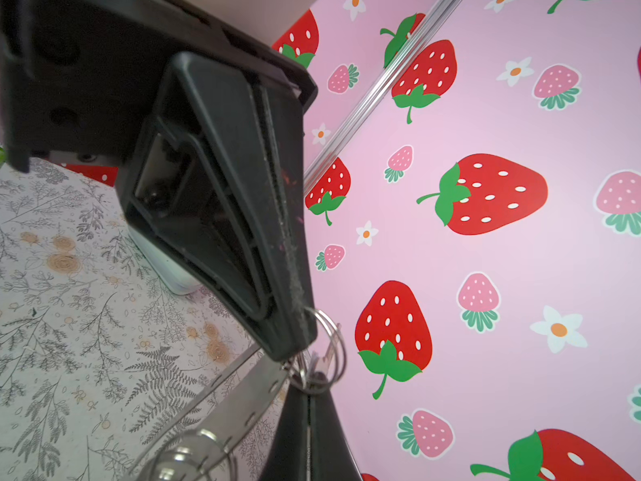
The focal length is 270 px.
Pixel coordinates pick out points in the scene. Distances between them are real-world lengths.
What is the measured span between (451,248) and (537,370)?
22.5 cm

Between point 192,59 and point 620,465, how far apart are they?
1.933 feet

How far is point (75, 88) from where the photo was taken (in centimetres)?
6.3

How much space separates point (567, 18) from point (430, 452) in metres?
0.825

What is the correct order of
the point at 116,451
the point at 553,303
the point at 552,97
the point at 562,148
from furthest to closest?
the point at 552,97 > the point at 562,148 > the point at 553,303 > the point at 116,451

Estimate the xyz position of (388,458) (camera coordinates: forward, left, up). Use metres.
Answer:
(0.518, -0.124, -0.378)

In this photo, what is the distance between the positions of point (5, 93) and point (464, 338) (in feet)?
1.934

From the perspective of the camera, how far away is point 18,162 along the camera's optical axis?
0.259 ft

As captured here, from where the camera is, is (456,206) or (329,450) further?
(456,206)

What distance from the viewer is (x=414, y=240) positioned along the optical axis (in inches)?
24.31

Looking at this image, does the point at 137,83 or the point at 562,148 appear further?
the point at 562,148

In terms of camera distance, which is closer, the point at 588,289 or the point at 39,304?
the point at 39,304

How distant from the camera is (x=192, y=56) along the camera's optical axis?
68 millimetres

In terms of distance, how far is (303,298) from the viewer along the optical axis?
0.080 meters

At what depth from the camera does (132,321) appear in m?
0.398

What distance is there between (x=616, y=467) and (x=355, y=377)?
38.3 cm

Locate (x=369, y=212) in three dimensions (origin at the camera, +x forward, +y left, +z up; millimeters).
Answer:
(715, -125, 69)

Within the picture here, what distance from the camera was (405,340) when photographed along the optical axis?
22.33 inches

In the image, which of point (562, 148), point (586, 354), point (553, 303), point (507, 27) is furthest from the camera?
point (507, 27)

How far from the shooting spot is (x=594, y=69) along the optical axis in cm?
50.7

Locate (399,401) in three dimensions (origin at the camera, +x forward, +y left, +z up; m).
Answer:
(0.537, -0.151, -0.290)

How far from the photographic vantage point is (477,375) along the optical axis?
1.570 feet

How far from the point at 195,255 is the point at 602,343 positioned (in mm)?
553
